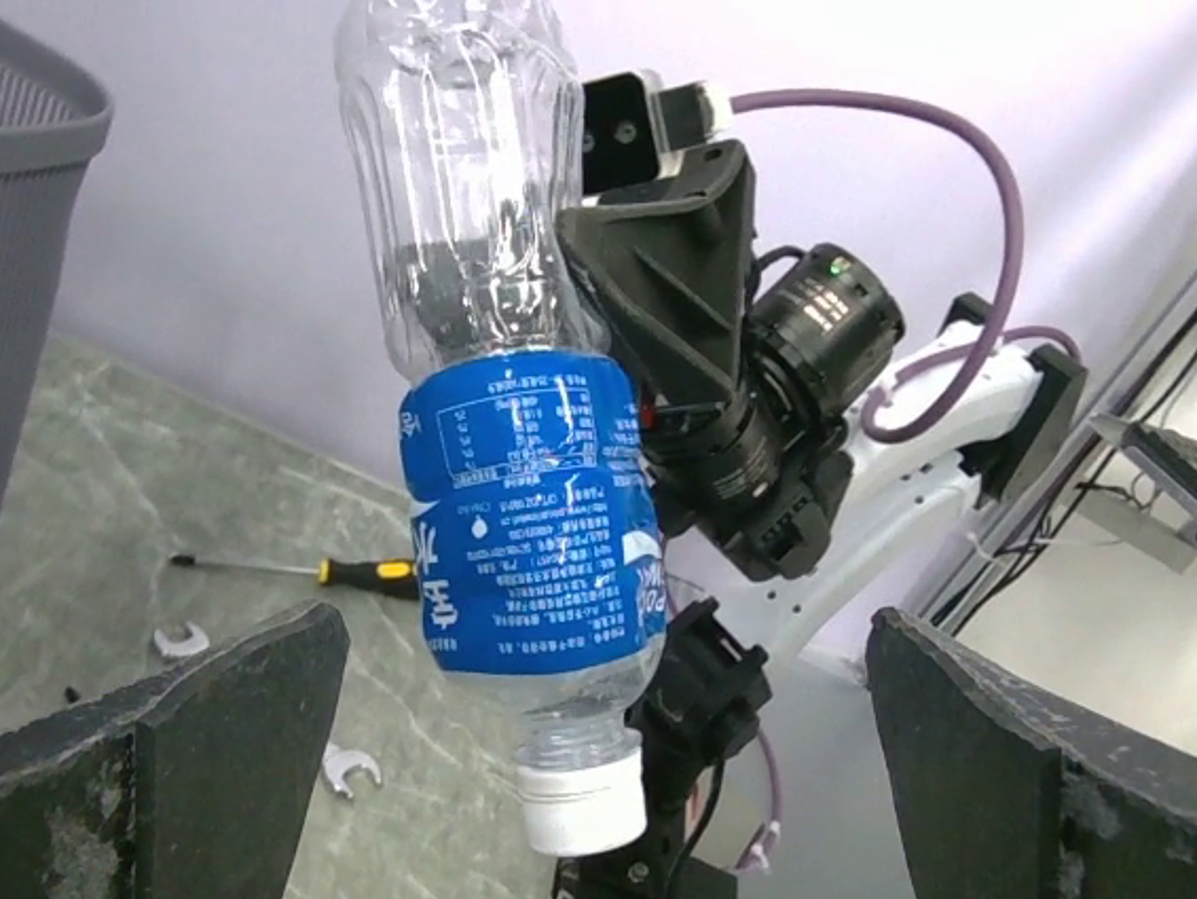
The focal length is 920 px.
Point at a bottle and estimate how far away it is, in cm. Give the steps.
Pixel: (464, 100)
Opposite edges: (400, 438), (632, 402)
Size in the image = sqrt((632 - 400)^2 + (438 - 402)^2) = 235 px
Physical size: about 5.4 cm
Depth = focal length * physical size / size in the image = 920 * 5.4 / 235 = 21.1 cm
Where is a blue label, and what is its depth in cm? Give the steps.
Pixel: (531, 512)
Opposite edges: (512, 353), (553, 672)
Size in the image = sqrt((553 - 512)^2 + (672 - 353)^2) = 322 px
Physical size: about 7.0 cm
Depth = focal length * physical size / size in the image = 920 * 7.0 / 322 = 20.0 cm
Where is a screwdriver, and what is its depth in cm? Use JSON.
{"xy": [381, 576], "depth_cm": 69.1}
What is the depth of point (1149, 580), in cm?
110.4
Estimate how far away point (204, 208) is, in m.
0.78
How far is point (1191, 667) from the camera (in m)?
1.17
